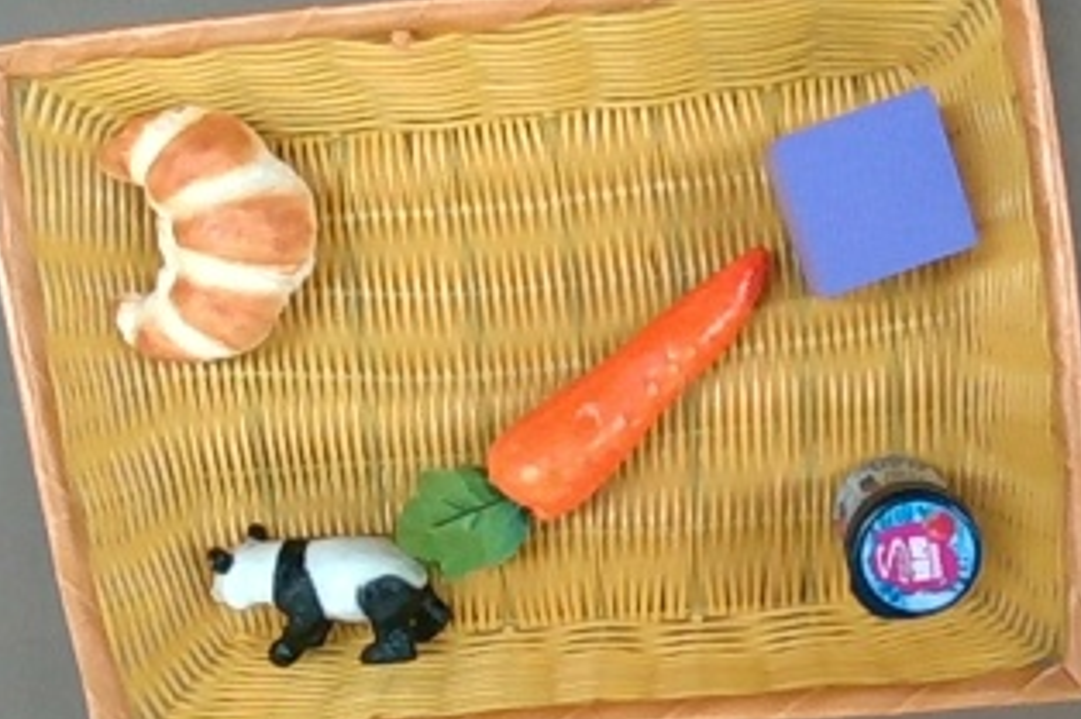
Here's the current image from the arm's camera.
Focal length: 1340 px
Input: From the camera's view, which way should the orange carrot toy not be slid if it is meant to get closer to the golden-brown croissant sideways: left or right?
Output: right
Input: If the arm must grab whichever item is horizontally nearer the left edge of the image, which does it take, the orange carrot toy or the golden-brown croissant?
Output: the golden-brown croissant
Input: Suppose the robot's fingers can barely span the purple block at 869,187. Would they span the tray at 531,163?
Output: no
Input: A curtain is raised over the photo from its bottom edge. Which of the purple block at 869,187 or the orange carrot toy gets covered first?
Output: the orange carrot toy
